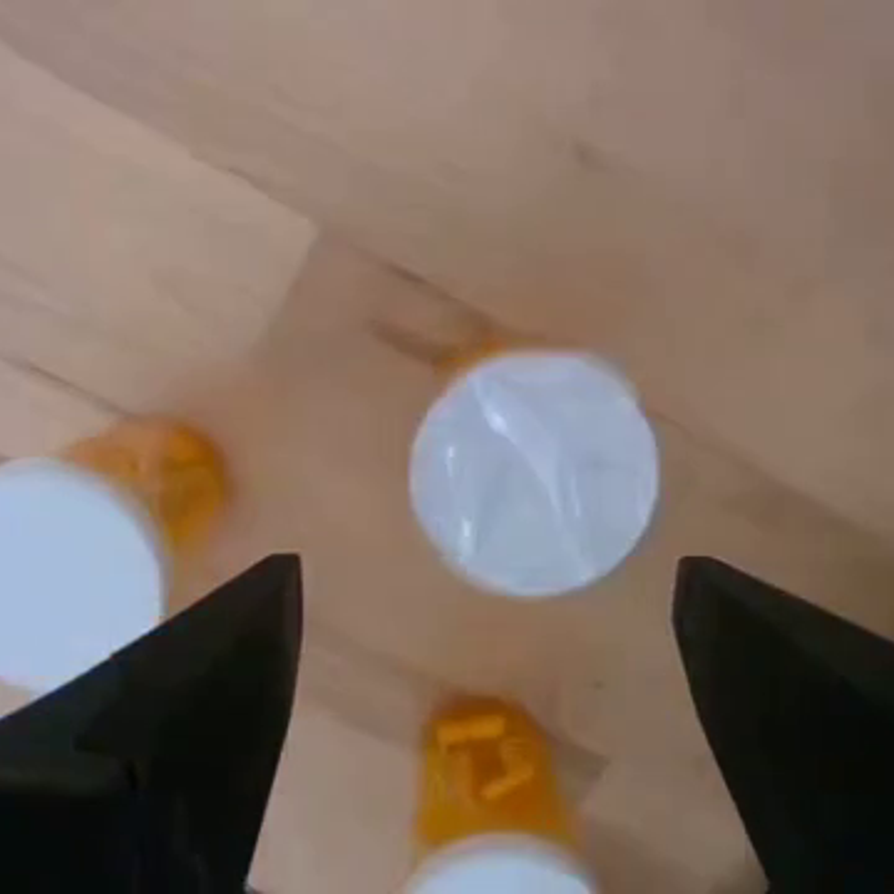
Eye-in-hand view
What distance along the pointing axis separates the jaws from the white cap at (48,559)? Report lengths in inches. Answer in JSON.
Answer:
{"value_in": 1.8}
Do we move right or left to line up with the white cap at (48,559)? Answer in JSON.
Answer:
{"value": "left"}
